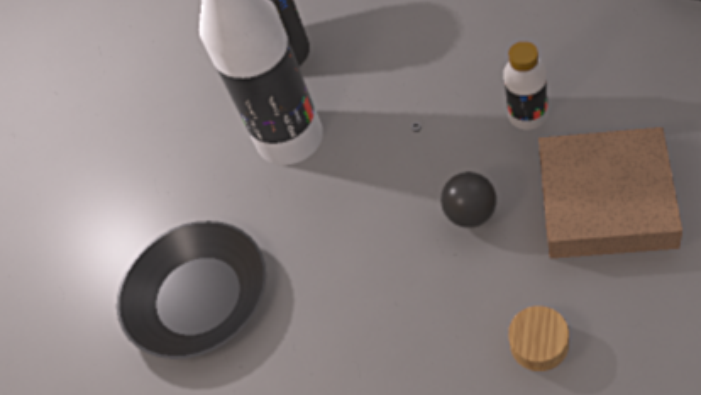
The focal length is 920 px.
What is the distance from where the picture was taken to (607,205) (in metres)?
0.875

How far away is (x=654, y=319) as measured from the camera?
840mm

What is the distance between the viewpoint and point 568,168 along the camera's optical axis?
0.907 meters

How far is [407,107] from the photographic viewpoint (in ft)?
3.396

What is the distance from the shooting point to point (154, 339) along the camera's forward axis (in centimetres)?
92.7

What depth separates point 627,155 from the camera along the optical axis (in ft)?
2.954

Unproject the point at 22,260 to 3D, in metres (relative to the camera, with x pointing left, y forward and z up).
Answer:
(0.345, 1.031, -0.066)

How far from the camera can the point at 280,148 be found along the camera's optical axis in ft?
3.284

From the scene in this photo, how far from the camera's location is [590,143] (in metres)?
0.917

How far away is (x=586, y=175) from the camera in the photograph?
0.898 m
